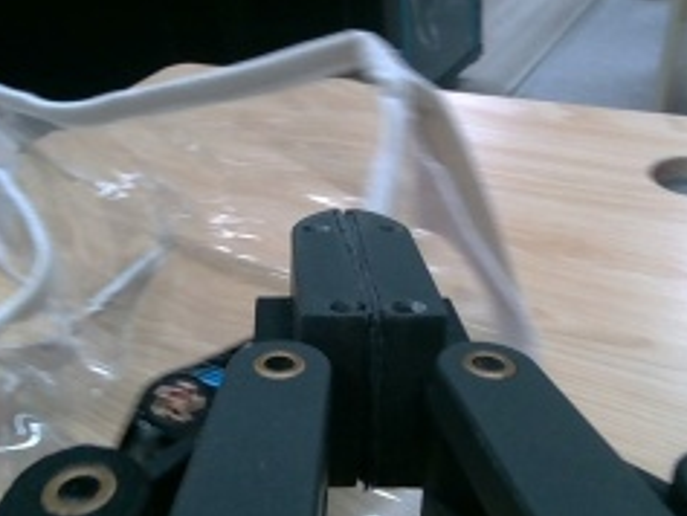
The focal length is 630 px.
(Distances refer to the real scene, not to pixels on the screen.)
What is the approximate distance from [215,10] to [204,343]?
132.4cm

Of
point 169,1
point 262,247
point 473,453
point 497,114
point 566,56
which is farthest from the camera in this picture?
point 566,56

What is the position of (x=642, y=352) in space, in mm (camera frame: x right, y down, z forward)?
(141, 44, 312)

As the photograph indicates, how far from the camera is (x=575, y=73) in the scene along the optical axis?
6.594ft

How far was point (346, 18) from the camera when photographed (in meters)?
1.48

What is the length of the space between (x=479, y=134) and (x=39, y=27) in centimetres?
104.1

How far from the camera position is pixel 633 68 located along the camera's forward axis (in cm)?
198.3

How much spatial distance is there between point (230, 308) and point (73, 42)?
1.12 m

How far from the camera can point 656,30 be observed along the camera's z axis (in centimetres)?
220.0

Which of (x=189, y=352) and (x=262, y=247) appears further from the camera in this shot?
(x=262, y=247)

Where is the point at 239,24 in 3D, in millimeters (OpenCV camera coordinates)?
(-263, -586, 1538)

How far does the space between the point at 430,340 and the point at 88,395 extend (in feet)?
0.97

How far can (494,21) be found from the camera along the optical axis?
2451 millimetres

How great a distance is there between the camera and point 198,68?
708 mm

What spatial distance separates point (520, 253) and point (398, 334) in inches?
12.36

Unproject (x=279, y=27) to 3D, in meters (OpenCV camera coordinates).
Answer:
(-0.161, -0.578, 1.543)

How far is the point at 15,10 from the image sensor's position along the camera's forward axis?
3.701ft

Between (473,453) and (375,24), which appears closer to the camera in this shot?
(473,453)

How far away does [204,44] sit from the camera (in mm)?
1536

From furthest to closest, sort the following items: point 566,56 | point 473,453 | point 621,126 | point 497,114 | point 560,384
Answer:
1. point 566,56
2. point 497,114
3. point 621,126
4. point 560,384
5. point 473,453

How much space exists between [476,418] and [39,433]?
1.012 ft

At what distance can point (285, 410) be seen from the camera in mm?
64
